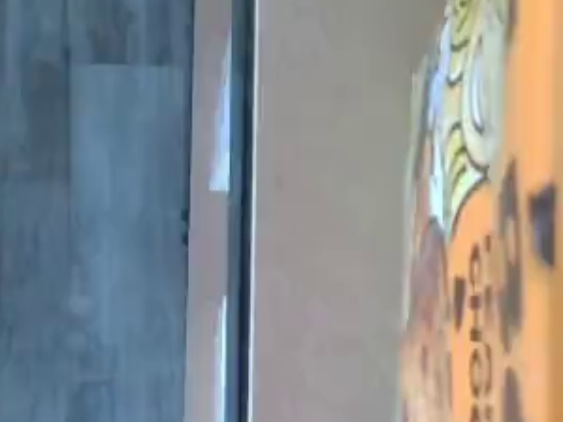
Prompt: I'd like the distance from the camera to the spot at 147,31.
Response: 38 inches

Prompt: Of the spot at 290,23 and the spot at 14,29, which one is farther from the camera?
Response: the spot at 14,29

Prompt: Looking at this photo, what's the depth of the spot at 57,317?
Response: 37 inches

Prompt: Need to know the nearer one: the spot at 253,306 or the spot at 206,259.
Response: the spot at 253,306

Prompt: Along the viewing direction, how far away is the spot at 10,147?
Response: 38 inches

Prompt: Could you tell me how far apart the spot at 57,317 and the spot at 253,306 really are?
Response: 28 inches

